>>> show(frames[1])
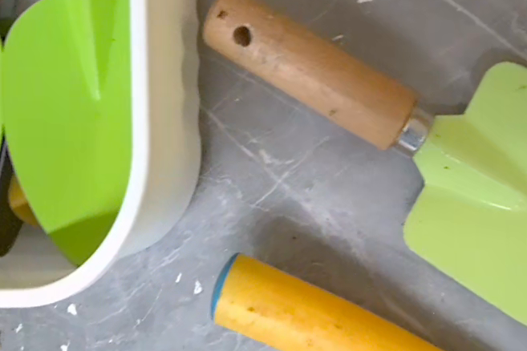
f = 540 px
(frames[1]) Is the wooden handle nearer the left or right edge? right
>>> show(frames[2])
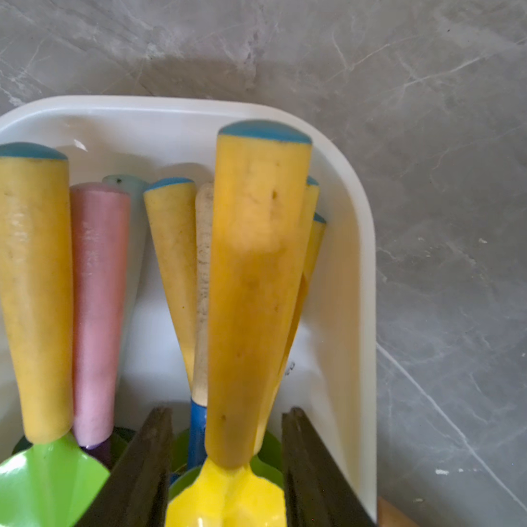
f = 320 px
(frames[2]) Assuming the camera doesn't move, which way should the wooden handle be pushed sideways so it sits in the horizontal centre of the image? right
